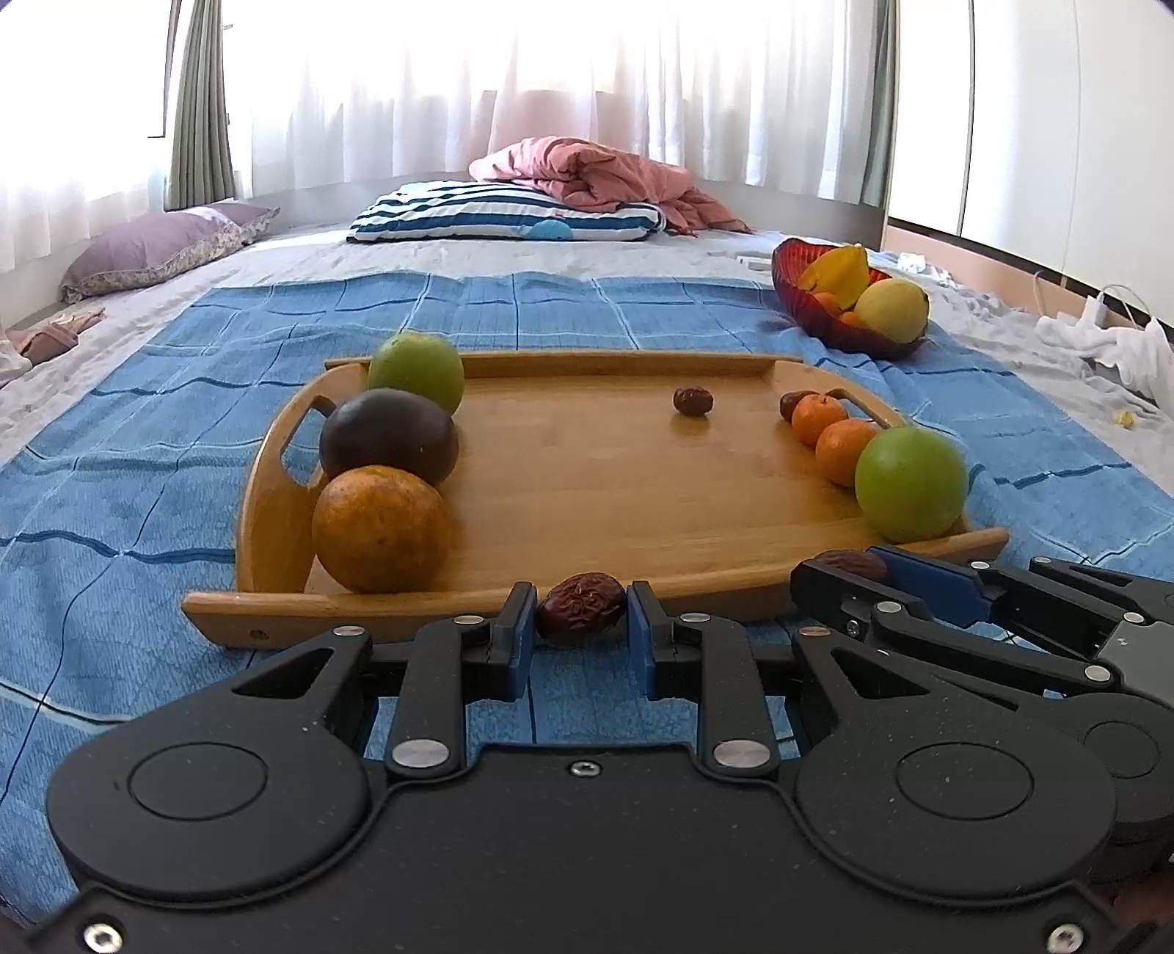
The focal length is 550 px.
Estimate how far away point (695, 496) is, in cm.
27.6
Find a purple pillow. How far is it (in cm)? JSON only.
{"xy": [140, 253], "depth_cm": 85.5}
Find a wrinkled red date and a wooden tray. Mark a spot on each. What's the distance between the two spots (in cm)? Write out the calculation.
Wrinkled red date: pixel (585, 604), depth ≈ 14.5 cm
Wooden tray: pixel (580, 472), depth ≈ 28.9 cm
Gap in the image plane ≈ 3.3 cm
Depth gap = 28.9 - 14.5 = 14.4 cm
Distance = √(gap in the image plane² + depth gap²) = √(3.3² + 14.4²) = 14.8 cm
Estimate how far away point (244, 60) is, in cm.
111.9
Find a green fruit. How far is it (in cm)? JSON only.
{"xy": [910, 475], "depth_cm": 22.0}
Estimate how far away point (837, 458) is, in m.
0.277
